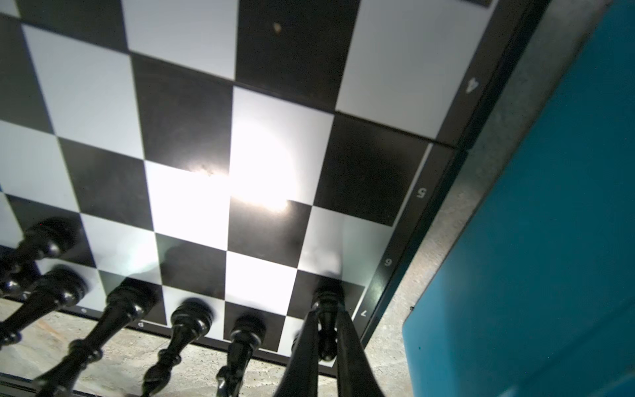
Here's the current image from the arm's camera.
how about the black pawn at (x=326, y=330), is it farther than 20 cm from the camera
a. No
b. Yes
a
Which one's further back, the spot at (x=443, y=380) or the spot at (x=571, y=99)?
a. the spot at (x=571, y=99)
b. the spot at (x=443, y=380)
b
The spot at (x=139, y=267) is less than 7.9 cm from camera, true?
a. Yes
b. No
b
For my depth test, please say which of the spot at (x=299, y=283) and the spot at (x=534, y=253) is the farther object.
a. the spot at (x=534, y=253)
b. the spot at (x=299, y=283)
b
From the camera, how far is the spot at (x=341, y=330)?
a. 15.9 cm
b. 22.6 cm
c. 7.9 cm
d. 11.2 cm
c
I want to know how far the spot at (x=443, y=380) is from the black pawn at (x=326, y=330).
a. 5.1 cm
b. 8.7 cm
a
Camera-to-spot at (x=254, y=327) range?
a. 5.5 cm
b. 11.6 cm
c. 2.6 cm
b
